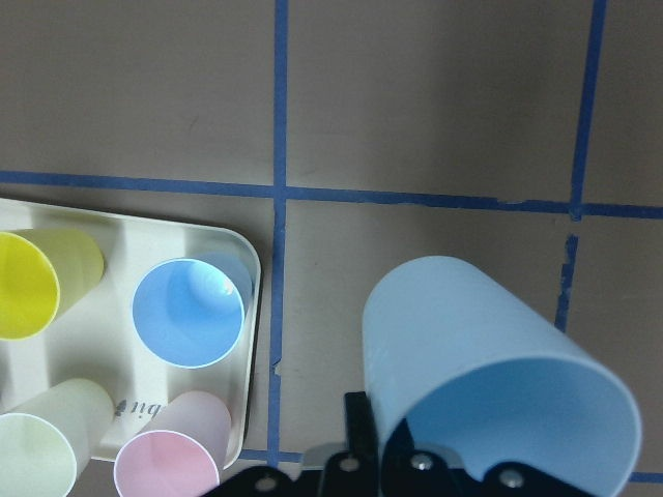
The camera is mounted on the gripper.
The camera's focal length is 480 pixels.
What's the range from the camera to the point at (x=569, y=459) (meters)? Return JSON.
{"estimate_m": 0.161}
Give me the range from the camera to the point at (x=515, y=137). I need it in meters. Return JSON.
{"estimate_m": 0.380}
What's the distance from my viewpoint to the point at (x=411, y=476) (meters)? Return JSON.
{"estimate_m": 0.108}
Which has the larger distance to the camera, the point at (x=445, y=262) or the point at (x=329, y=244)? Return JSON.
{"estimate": "point at (x=329, y=244)"}
